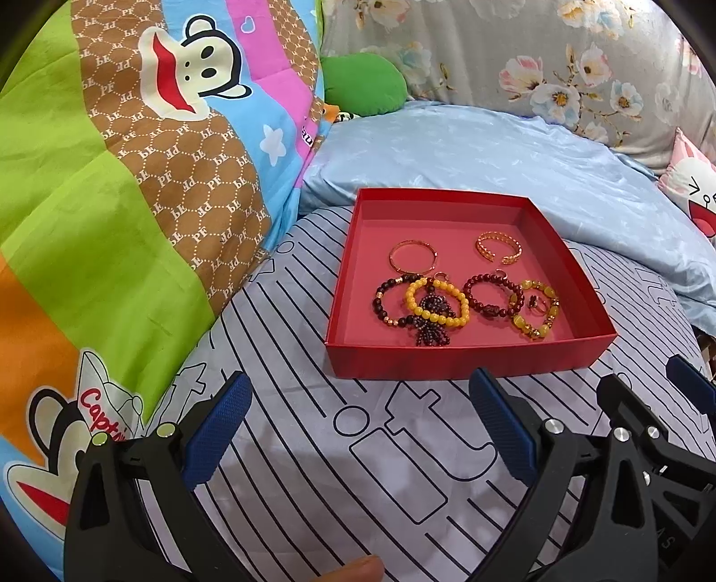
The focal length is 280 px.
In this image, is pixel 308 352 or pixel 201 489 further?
pixel 308 352

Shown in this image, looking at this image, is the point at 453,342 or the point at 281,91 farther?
the point at 281,91

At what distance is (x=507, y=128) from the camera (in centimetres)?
68.6

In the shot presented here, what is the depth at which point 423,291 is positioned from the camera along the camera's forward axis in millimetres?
270

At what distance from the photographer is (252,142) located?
0.30 metres

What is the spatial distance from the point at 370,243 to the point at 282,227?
0.15 meters

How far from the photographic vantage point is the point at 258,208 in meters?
0.33

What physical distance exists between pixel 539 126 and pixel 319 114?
791 millimetres

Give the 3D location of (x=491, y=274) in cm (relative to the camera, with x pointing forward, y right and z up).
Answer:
(28.2, 14.9, 1.8)

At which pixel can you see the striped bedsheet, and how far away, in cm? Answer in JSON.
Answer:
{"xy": [340, 451], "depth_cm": 16.9}

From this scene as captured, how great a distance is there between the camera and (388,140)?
534 mm

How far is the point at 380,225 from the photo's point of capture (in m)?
0.36

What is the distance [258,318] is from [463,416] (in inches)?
8.04

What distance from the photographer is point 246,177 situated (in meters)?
0.29

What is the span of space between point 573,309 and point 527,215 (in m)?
0.16

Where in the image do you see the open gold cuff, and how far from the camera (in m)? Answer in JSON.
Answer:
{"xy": [497, 247], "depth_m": 0.314}

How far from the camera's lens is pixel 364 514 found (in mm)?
136

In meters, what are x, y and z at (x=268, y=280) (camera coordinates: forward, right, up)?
(0.300, -0.101, 0.012)

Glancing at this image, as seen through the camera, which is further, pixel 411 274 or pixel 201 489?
pixel 411 274
